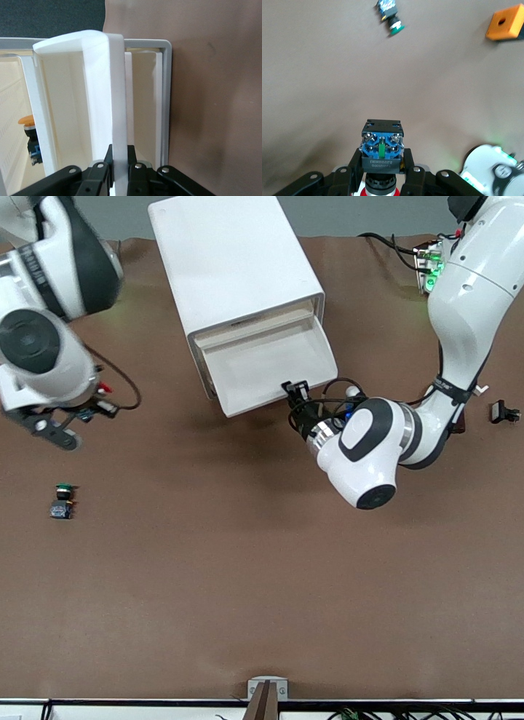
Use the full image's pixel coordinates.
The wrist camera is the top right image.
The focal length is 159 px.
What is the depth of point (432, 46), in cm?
43.7
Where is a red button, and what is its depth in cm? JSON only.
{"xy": [381, 153], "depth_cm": 13.3}
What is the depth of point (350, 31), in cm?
36.6
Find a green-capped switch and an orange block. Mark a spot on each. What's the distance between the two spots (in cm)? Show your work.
Green-capped switch: at (389, 16), depth ≈ 36.4 cm
Orange block: at (506, 23), depth ≈ 42.8 cm
Gap across the image ≈ 31.6 cm
Depth gap = 42.8 - 36.4 = 6.4 cm
Total distance = √(gap across the image² + depth gap²) = √(31.6² + 6.4²) = 32.2 cm
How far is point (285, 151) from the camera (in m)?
0.384
